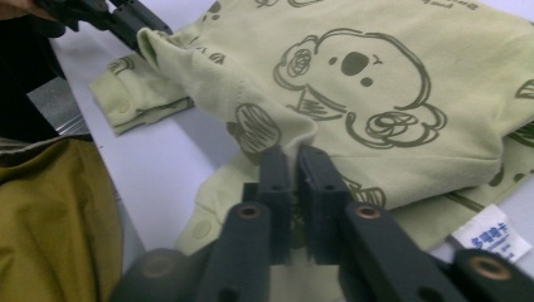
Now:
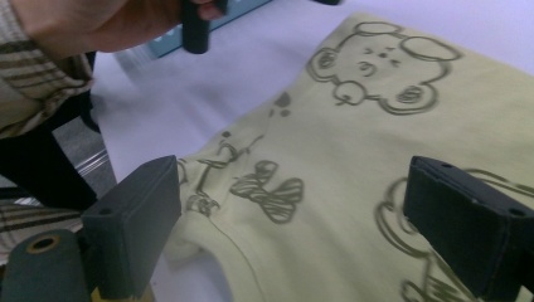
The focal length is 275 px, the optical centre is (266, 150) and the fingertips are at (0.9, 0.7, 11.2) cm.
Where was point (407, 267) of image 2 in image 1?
[290, 97]
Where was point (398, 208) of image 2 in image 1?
[288, 63]
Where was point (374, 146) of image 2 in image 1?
[279, 29]
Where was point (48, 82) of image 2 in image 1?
out of view
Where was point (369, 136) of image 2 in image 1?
[277, 23]
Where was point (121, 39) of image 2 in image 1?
out of view
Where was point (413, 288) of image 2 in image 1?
[291, 108]
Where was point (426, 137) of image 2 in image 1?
[315, 15]
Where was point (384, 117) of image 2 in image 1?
[290, 10]
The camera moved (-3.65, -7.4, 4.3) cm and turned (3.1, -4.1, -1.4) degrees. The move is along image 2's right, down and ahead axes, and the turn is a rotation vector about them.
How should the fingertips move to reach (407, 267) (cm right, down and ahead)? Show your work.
Same point in image 1: (290, 97)
Lens distortion: small
Without the rotation = (290, 97) rotated by (-3.1, 4.1, 1.4) degrees = (311, 113)
Disparity in y = 113 - 267 = -154 px
Pixels from centre = 113 - 150 = -37 px
Depth = (focal length * move down - pixels from centre * move ahead) / disparity = (275 * (-7.4) - (-37) * 4.3) / (-154) = (-2035 - (-159.1)) / (-154) = -1875.9 / (-154) = 12.2 cm
Right of the camera = (x - centre x) * depth / focal length = (407 - 266) * 12.2 / 275 = 6.3 cm
Down from the camera = (y - centre y) * depth / focal length = (267 - 150) * 12.2 / 275 = 5.2 cm
From the fingertips = (right, down, depth) - fingertips = (6.3, 5.2, 12.2) - (0.9, 0.7, 11.2) = (5.4, 4.5, 1.0) cm
Between the fingers? no
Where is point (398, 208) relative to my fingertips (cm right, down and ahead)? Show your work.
Same point in image 1: (288, 63)
Lens distortion: small
Without the rotation = (288, 63) rotated by (-3.1, 4.1, 1.4) degrees = (309, 79)
Disparity in y = 79 - 208 = -129 px
Pixels from centre = 79 - 150 = -71 px
Depth = (focal length * move down - pixels from centre * move ahead) / disparity = (275 * (-7.4) - (-71) * 4.3) / (-129) = (-2035 - (-305.3)) / (-129) = -1729.7 / (-129) = 13.4 cm
Right of the camera = (x - centre x) * depth / focal length = (398 - 266) * 13.4 / 275 = 6.4 cm
Down from the camera = (y - centre y) * depth / focal length = (208 - 150) * 13.4 / 275 = 2.8 cm
From the fingertips = (right, down, depth) - fingertips = (6.4, 2.8, 13.4) - (0.9, 0.7, 11.2) = (5.5, 2.1, 2.2) cm
Between the fingers? no
